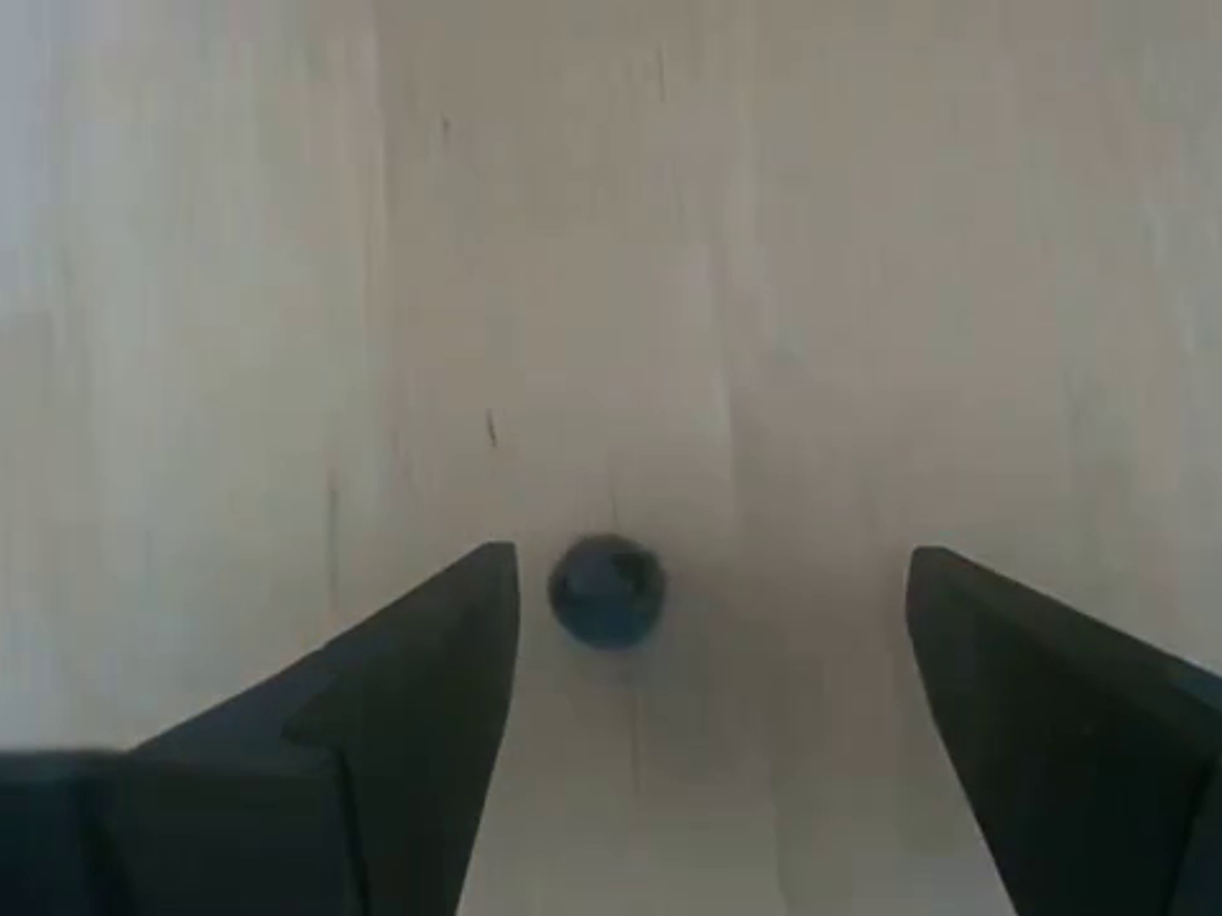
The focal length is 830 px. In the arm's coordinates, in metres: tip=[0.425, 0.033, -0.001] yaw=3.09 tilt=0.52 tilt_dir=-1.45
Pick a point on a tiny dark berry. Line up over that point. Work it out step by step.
Tiny dark berry: at (605, 593)
Where the gripper would land: (728, 596)
Gap right in the image ≈ -0.017 m
Gap up in the image ≈ 0.000 m
Image right, in the arm's axes = (cos(yaw), sin(yaw)) = (cos(3.09), sin(3.09)) = (-0.999, 0.052)
Image up, in the arm's axes = (-sin(yaw), cos(yaw)) = (-0.052, -0.999)
Move = gap right × image right + gap up × image up = -0.017 × (-0.999, 0.052) + 0.000 × (-0.052, -0.999) = (0.017, -0.001) m
Goal = tip + move = (0.425, 0.033) + (0.017, -0.001) = (0.442, 0.032) m
Distance to move = √(0.017² + (-0.001)²) = 0.017 m
Already lined up (within 0.02 m)? 0.017 < 0.02, so yes
